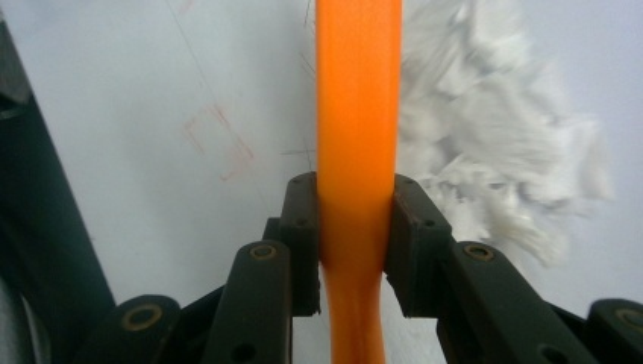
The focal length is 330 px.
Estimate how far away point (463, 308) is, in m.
0.06
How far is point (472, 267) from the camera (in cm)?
6.6
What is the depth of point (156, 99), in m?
0.21
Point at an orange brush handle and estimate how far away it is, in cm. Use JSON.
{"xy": [358, 23], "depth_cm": 7.7}
